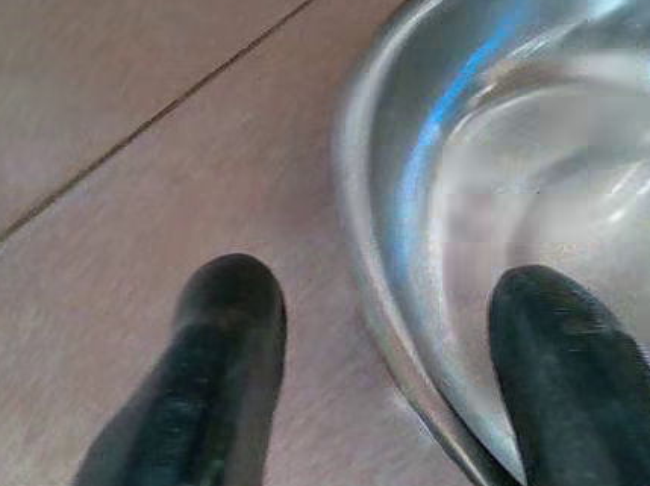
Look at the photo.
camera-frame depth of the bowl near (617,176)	17 cm.
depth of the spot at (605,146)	17 cm.
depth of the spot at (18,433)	11 cm.
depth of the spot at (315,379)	13 cm.
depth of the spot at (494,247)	15 cm.
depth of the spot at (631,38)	18 cm.
